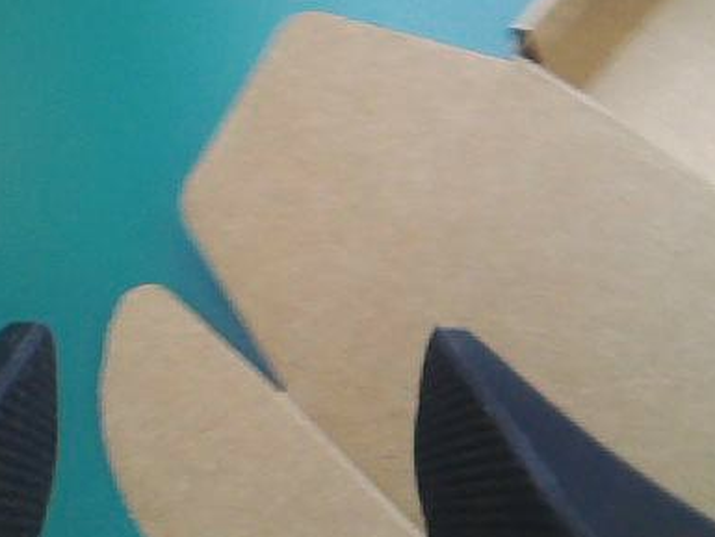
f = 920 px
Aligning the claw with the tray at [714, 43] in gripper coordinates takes 0.22 meters to the right and 0.03 meters down.
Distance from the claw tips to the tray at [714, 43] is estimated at 0.39 meters.
